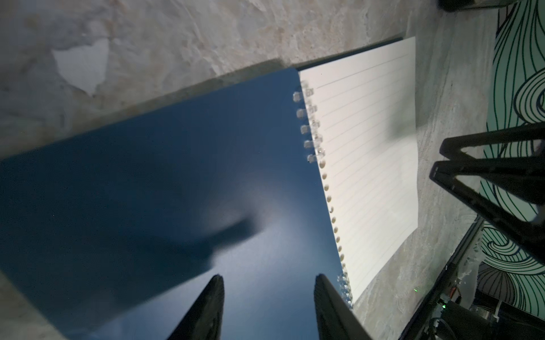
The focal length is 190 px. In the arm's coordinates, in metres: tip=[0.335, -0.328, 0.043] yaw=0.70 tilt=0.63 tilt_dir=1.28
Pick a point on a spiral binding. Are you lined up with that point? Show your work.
Spiral binding: pixel (305, 114)
Going straight down, the gripper lands at: (242, 249)
Error right in the picture ~ 0.046 m
Error up in the picture ~ 0.083 m
Picture right, in the arm's axes = (cos(yaw), sin(yaw)) = (cos(0.70), sin(0.70)) = (0.765, 0.644)
Picture up, in the arm's axes = (-sin(yaw), cos(yaw)) = (-0.644, 0.765)
Move = error right * picture right + error up * picture up = 0.046 * (0.765, 0.644) + 0.083 * (-0.644, 0.765) = (-0.018, 0.093) m
Target = tip + move = (0.335, -0.328) + (-0.018, 0.093) = (0.317, -0.235) m
Length of the move = sqrt((-0.018)**2 + 0.093**2) = 0.095 m
Lined up (within 0.02 m)? 0.095 >= 0.02, so no
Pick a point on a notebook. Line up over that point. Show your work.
Notebook: pixel (190, 193)
Going straight down, the gripper lands at: (242, 249)
Error right in the picture ~ -0.029 m
Error up in the picture ~ 0.039 m
Picture right, in the arm's axes = (cos(yaw), sin(yaw)) = (cos(0.70), sin(0.70)) = (0.765, 0.644)
Picture up, in the arm's axes = (-sin(yaw), cos(yaw)) = (-0.644, 0.765)
Move = error right * picture right + error up * picture up = -0.029 * (0.765, 0.644) + 0.039 * (-0.644, 0.765) = (-0.047, 0.011) m
Target = tip + move = (0.335, -0.328) + (-0.047, 0.011) = (0.288, -0.317) m
Length of the move = sqrt((-0.047)**2 + 0.011**2) = 0.048 m
Lined up already (within 0.02 m)? 0.048 >= 0.02, so no
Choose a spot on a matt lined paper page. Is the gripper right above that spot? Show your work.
Matt lined paper page: pixel (362, 98)
Going straight down, the gripper lands at: (242, 249)
Error right in the picture ~ 0.110 m
Error up in the picture ~ 0.098 m
Picture right, in the arm's axes = (cos(yaw), sin(yaw)) = (cos(0.70), sin(0.70)) = (0.765, 0.644)
Picture up, in the arm's axes = (-sin(yaw), cos(yaw)) = (-0.644, 0.765)
Move = error right * picture right + error up * picture up = 0.110 * (0.765, 0.644) + 0.098 * (-0.644, 0.765) = (0.021, 0.146) m
Target = tip + move = (0.335, -0.328) + (0.021, 0.146) = (0.356, -0.182) m
Length of the move = sqrt(0.021**2 + 0.146**2) = 0.148 m
Lined up (within 0.02 m)? 0.148 >= 0.02, so no
